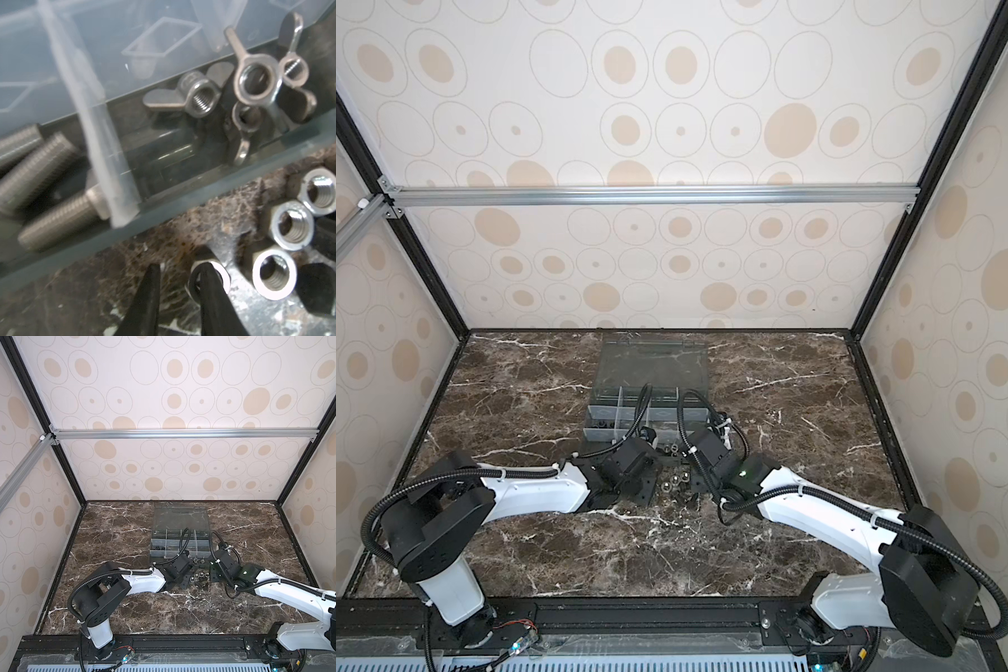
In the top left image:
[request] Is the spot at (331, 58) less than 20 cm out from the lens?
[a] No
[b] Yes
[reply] [b] Yes
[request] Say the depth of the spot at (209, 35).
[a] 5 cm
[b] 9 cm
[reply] [b] 9 cm
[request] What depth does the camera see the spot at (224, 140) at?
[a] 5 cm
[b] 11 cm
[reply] [b] 11 cm
